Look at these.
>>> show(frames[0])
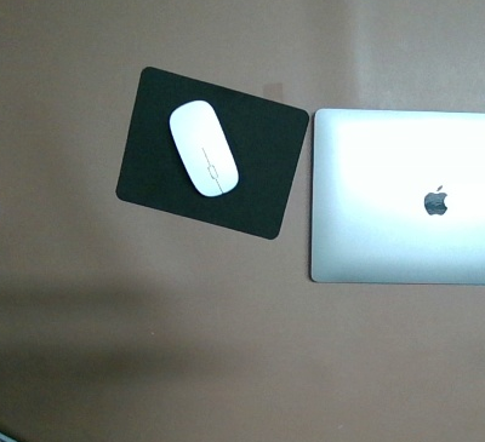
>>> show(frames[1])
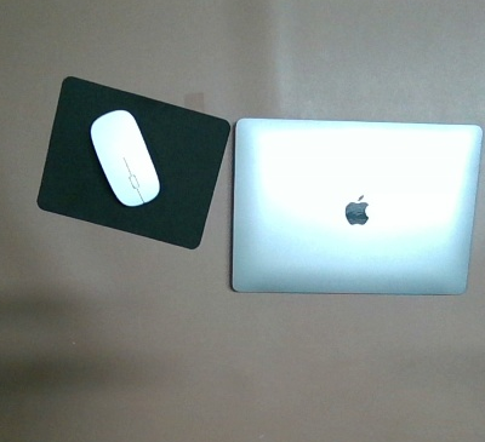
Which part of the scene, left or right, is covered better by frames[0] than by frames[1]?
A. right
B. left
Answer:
B
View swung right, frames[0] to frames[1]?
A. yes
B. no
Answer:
A
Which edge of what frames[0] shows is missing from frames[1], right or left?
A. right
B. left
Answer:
B
